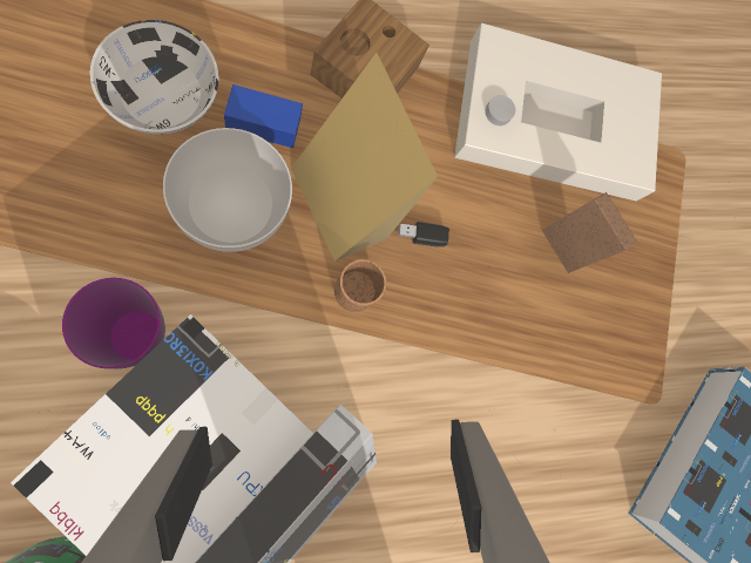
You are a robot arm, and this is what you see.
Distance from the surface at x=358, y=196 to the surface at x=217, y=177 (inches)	4in
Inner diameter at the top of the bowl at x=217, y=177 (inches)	3in
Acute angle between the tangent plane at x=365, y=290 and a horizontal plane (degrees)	0°
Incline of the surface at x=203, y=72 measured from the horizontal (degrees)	55°
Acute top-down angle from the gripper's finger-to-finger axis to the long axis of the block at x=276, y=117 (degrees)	13°
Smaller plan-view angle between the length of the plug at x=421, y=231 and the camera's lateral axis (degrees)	5°
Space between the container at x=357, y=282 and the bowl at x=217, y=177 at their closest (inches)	2in
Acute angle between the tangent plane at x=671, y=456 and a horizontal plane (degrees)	89°
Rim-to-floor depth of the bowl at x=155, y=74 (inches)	1in
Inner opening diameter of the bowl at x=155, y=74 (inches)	3in
